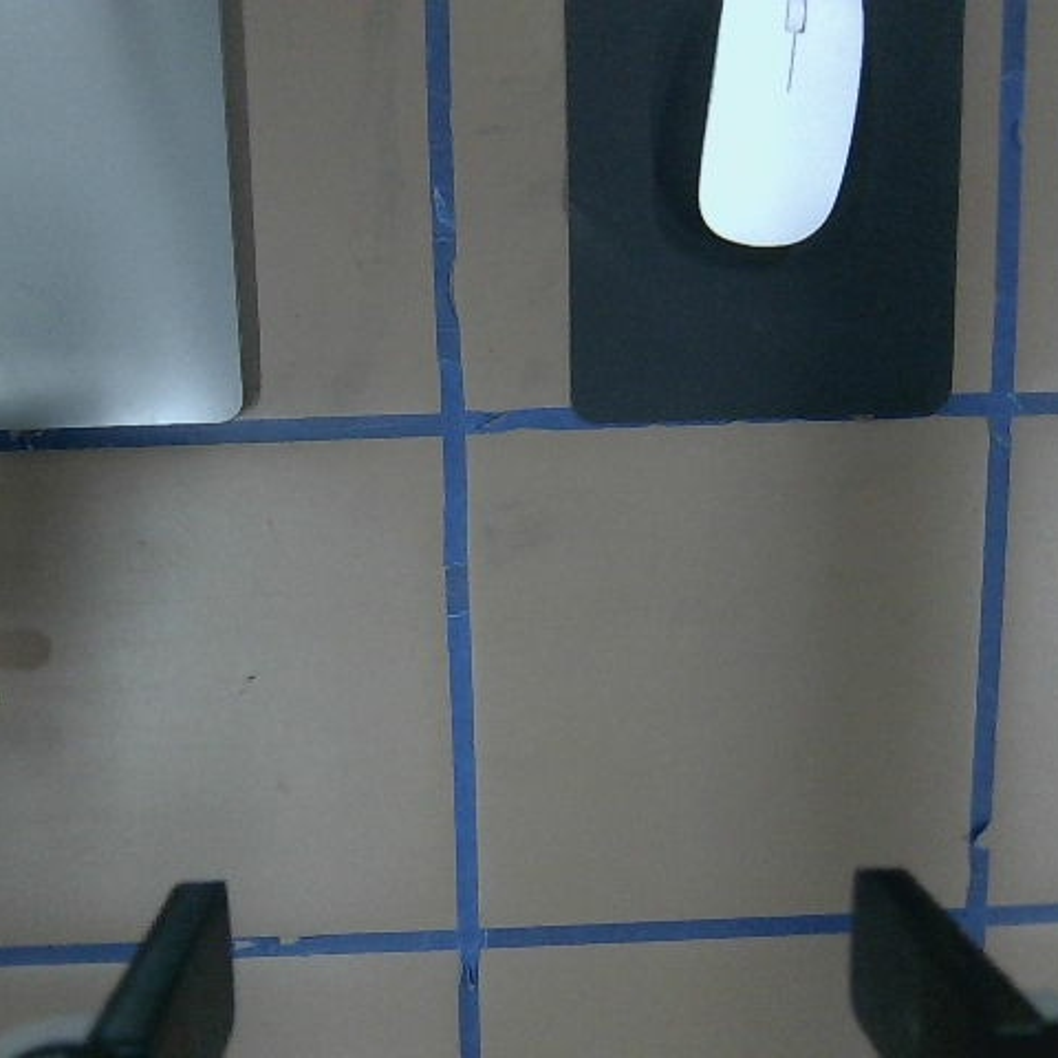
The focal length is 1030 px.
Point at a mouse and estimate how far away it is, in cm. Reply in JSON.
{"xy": [785, 89], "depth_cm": 40.5}
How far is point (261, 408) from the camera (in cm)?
44.0
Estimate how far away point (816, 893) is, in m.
0.480
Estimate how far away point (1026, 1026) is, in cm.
10.9
